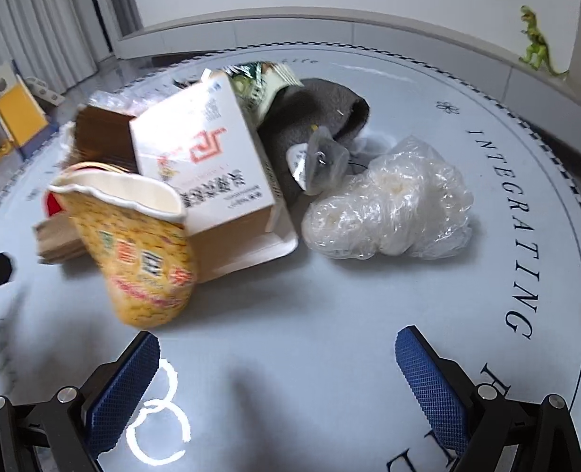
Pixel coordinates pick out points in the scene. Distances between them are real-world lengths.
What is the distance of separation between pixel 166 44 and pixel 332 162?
6.450 ft

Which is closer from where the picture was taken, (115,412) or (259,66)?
(115,412)

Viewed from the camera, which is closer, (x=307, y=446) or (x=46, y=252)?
(x=307, y=446)

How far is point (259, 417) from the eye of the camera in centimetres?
12.0

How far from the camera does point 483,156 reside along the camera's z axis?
22.2cm

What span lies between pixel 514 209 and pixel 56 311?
36.6 centimetres

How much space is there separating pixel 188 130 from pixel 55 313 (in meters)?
0.172

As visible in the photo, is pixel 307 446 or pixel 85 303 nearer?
pixel 307 446

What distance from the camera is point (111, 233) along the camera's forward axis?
0.121 m

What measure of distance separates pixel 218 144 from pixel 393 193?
92 mm

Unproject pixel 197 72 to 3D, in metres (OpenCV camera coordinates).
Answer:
(-0.151, -0.278, 0.415)

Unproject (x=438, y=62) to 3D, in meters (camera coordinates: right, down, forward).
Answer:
(0.560, -0.657, 0.842)

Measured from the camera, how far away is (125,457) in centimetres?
10.3

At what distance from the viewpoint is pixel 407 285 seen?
0.154m

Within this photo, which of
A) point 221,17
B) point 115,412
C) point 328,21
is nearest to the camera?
point 115,412

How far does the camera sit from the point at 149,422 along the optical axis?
0.117 metres

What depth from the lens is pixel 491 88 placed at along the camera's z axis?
0.781 m

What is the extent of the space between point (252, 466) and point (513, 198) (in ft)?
0.844

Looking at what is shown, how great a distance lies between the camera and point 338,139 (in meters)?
0.165

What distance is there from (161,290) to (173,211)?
4.3 centimetres

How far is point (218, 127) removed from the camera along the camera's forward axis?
14.3 cm

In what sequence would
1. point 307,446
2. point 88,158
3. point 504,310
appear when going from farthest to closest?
point 88,158, point 504,310, point 307,446

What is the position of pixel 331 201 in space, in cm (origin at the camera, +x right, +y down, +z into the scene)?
(2.0, -1.7, 13.9)
